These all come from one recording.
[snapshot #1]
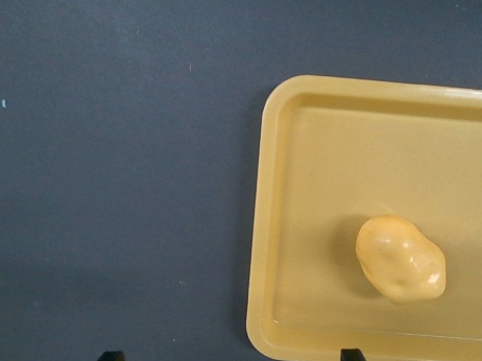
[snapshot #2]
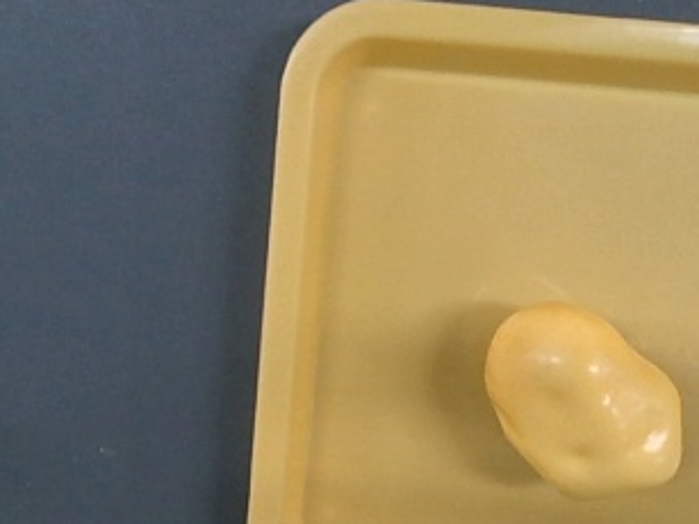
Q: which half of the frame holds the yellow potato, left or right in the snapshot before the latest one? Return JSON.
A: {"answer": "right"}
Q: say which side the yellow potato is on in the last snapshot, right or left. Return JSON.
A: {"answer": "right"}
